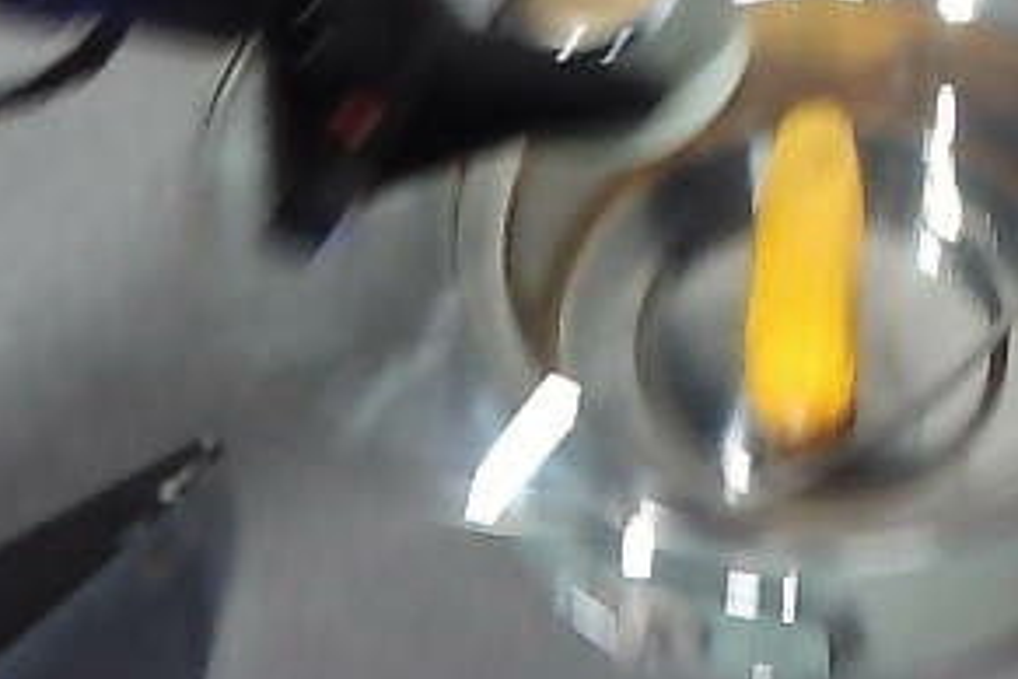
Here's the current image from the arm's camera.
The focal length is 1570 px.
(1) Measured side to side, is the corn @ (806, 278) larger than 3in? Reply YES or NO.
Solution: NO
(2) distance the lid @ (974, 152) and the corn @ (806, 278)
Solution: 7.9cm
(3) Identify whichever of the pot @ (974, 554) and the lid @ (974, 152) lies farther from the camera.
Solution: The lid
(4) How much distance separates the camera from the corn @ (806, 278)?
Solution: 53.0cm
